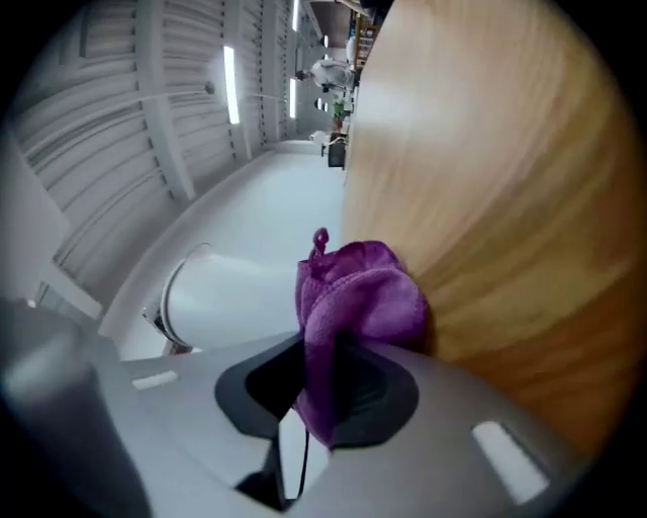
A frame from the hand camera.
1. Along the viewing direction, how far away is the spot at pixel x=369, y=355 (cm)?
Approx. 6.7 cm.
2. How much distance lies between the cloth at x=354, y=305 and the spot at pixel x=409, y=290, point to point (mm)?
Approx. 40 mm.
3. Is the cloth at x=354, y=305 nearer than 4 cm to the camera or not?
No.
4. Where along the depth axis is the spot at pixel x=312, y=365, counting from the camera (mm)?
Approx. 82 mm.
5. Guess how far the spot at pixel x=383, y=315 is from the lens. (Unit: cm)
Approx. 9.7 cm.
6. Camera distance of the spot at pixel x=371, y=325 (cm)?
Approx. 9.7 cm.
